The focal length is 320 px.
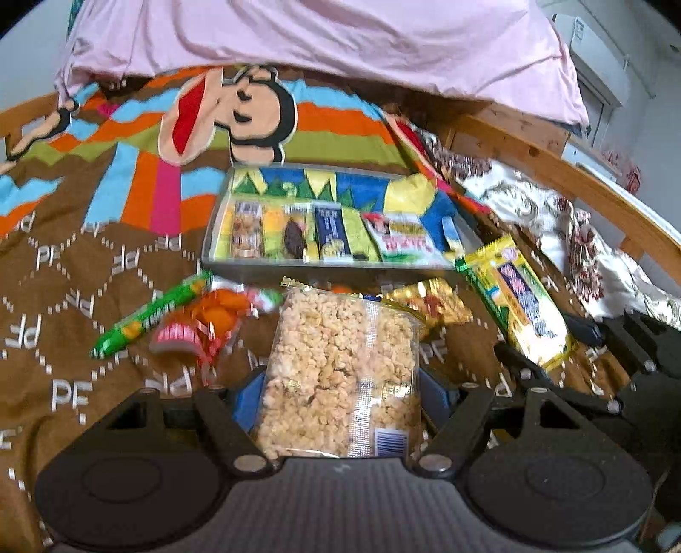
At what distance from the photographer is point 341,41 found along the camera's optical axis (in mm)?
608

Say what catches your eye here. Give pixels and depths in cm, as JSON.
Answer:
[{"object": "green stick pack", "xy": [149, 314], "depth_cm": 23.0}, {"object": "cracker pack", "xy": [516, 302], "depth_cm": 20.6}, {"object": "grey snack tray", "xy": [323, 267], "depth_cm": 32.9}, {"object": "orange-red bag", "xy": [204, 323], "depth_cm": 22.6}]

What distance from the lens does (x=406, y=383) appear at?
0.437ft

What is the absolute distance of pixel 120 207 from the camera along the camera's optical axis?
1.024 ft

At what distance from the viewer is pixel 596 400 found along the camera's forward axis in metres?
0.119

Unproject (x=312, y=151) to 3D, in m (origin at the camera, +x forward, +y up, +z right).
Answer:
(0.563, 0.276, -0.059)

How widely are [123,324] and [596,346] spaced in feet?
1.170

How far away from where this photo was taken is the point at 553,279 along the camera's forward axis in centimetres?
37.4

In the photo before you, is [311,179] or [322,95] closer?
[311,179]

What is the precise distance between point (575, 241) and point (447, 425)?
47.5 centimetres

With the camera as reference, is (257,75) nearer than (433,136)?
Yes

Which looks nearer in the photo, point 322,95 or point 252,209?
point 252,209

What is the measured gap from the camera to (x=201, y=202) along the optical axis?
1.267 ft

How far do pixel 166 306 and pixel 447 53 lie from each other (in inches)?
34.09

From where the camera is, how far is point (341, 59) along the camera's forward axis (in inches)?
24.81

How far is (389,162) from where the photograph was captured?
0.598 m

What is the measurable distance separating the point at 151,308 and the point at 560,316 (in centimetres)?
32.9

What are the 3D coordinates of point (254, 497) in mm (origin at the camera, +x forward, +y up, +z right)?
(49, -38, -17)
